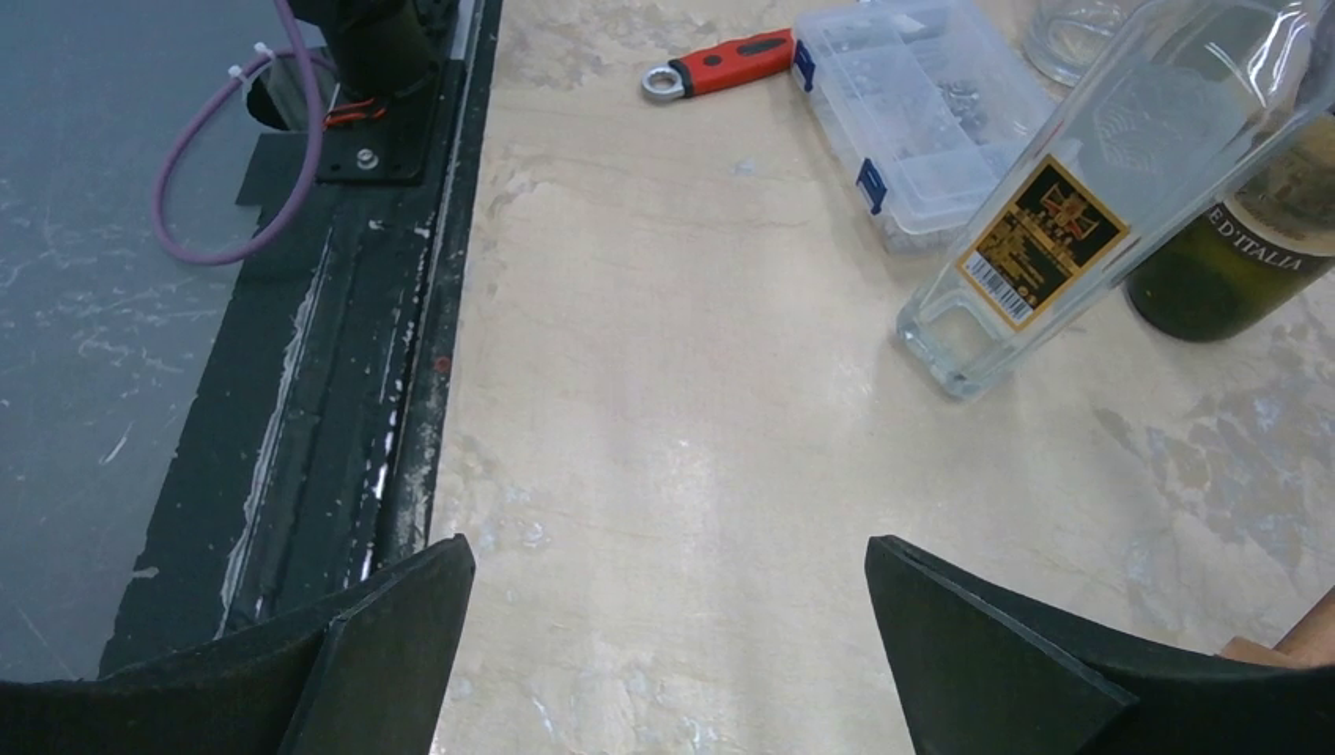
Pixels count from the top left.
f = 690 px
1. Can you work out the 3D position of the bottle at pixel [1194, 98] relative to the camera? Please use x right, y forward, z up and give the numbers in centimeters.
[16.9, 22.1, 9.4]
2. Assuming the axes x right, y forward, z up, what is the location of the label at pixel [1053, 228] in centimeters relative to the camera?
[15.6, 28.3, 6.6]
